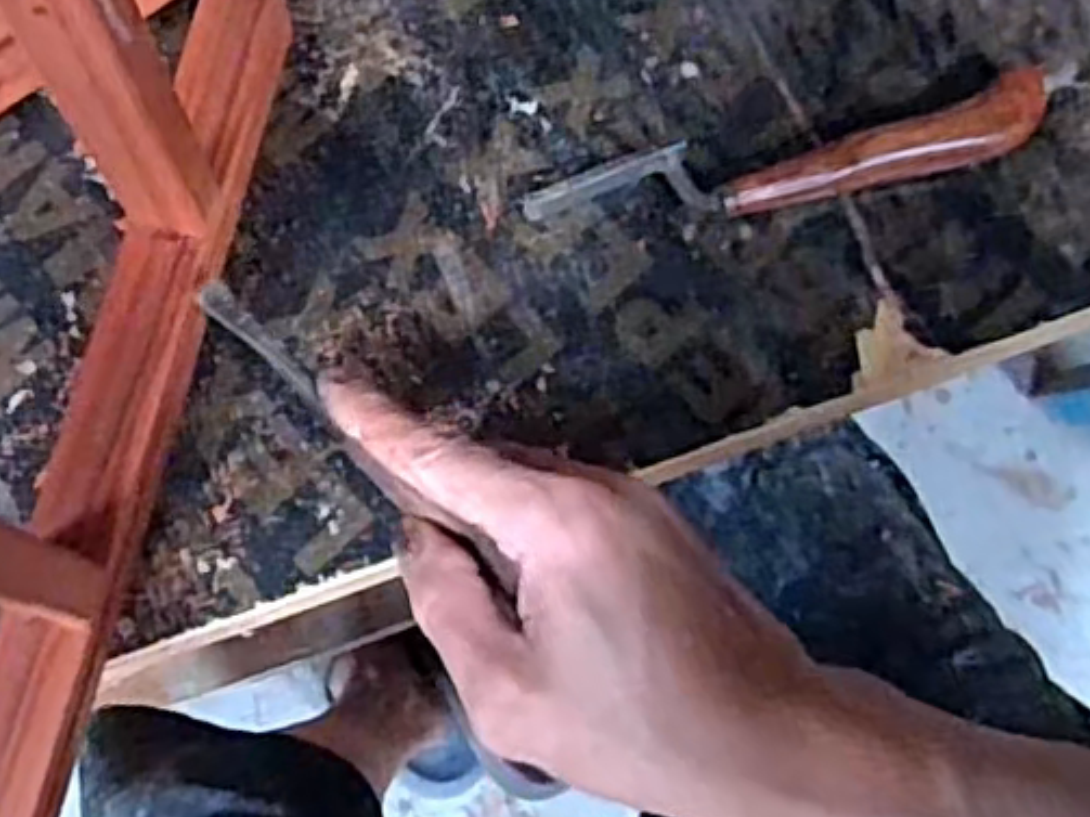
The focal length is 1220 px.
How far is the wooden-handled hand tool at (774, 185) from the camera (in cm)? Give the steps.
Edges: (527, 220), (1049, 105)
Real span across the view ≈ 19.7 cm
Span in pixels = sqrt((1049 - 527)^2 + (220 - 105)^2) = 535 px
Depth = focal length * real span / span in pixels = 1220 * 19.7 / 535 = 44.9 cm
